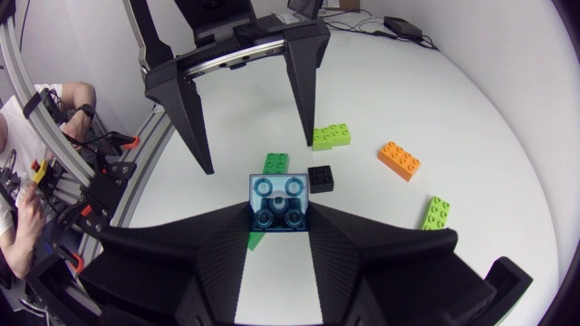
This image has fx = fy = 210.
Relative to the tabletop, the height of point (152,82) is 0.197 m.
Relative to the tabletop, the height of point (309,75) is 0.180 m.
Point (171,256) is 0.208 m above the tabletop.
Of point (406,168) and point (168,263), point (406,168) is lower.
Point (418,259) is 0.198 m above the tabletop.
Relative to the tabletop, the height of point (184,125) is 0.168 m.
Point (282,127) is 0.000 m above the tabletop.
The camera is 0.246 m above the tabletop.
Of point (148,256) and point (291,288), point (148,256) is higher.
